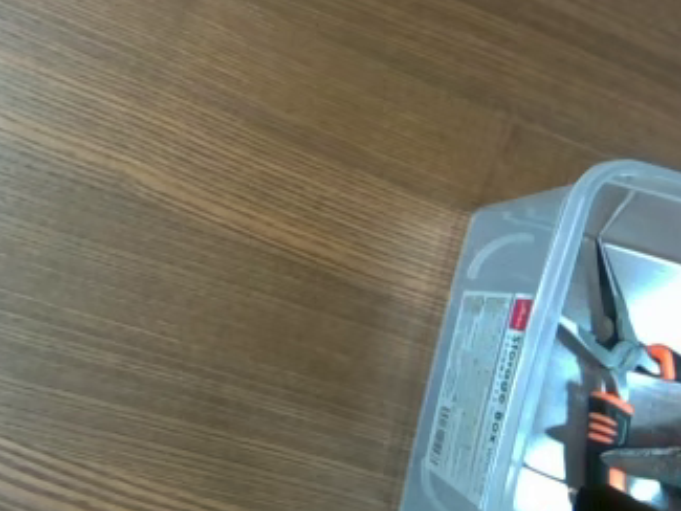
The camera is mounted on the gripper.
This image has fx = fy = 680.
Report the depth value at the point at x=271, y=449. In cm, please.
Roughly 31.4 centimeters.
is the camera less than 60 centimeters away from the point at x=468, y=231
Yes.
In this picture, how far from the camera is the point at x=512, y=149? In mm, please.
Roughly 348 millimeters.
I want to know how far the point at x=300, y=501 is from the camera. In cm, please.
Roughly 31.8 centimeters.
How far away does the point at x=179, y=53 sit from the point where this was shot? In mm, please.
Roughly 300 millimeters.
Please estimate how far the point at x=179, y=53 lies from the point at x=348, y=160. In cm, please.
Roughly 9.1 centimeters.
